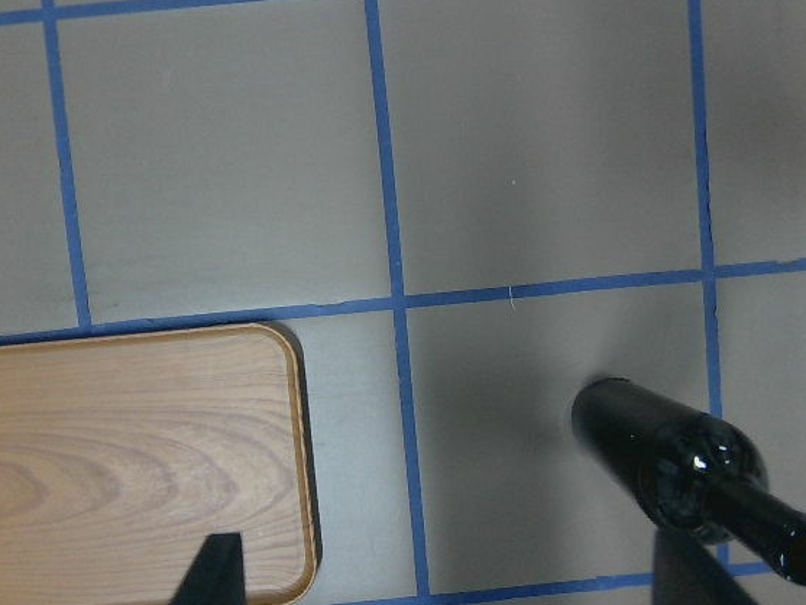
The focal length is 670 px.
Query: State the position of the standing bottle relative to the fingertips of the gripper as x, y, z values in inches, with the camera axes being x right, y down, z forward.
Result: (5.9, 1.2, 7.6)
